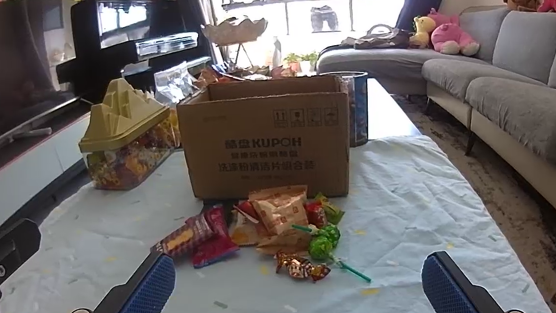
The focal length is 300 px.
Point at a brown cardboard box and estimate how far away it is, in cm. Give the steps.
Pixel: (249, 136)
Endpoints: (182, 139), (348, 135)
Span in the image = sqrt((348 - 182)^2 + (139 - 135)^2) = 166 px
True span: about 22.6 cm
Depth = focal length * true span / span in the image = 300 * 22.6 / 166 = 40.8 cm
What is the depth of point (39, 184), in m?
1.005
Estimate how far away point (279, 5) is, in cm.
390.4
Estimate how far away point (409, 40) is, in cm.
226.2
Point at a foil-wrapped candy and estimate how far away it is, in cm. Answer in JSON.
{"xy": [298, 266], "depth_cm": 28.6}
